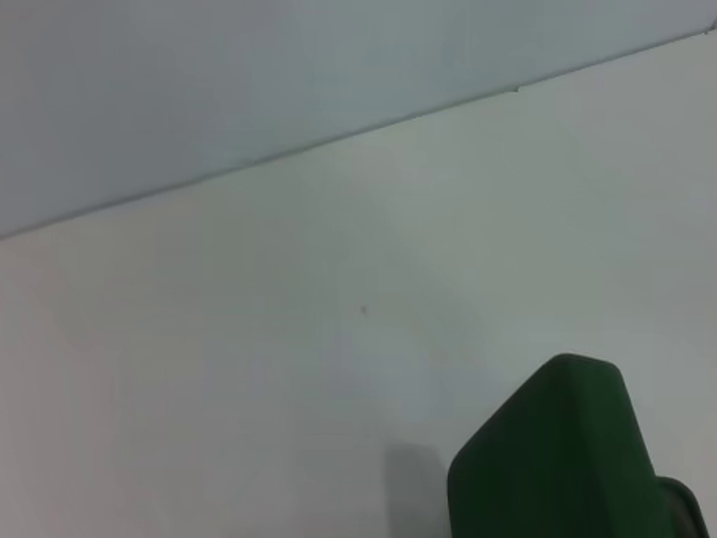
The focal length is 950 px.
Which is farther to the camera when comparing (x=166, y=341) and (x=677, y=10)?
(x=677, y=10)

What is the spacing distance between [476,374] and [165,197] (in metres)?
0.130

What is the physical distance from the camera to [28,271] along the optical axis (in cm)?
31.9

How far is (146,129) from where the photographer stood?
0.321m

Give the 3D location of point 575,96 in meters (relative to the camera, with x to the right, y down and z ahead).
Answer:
(0.100, -0.080, 0.435)

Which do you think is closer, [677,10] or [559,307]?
[559,307]

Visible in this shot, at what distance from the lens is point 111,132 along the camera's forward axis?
313 millimetres

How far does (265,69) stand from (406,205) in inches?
3.09

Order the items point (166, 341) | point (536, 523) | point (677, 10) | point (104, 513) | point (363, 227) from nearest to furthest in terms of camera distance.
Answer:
point (536, 523) → point (104, 513) → point (166, 341) → point (363, 227) → point (677, 10)

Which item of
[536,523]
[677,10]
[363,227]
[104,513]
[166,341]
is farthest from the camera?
[677,10]

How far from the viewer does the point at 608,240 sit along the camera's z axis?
1.243 ft

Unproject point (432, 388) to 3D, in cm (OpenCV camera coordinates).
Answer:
(2.5, 4.0, 31.7)

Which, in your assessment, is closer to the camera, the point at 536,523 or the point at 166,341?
the point at 536,523

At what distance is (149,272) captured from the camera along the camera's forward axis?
32.8cm

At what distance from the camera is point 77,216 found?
33.7 cm

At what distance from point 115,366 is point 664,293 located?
8.08 inches

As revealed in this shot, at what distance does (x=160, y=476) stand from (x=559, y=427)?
0.122 meters

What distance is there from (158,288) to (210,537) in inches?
3.55

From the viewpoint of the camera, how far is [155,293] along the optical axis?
32.3 cm

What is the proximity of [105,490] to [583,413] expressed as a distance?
0.139 m

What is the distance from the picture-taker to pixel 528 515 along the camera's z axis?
229 mm

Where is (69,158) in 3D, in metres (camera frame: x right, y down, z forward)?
(-0.093, -0.036, 0.313)

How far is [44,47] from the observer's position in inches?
10.81
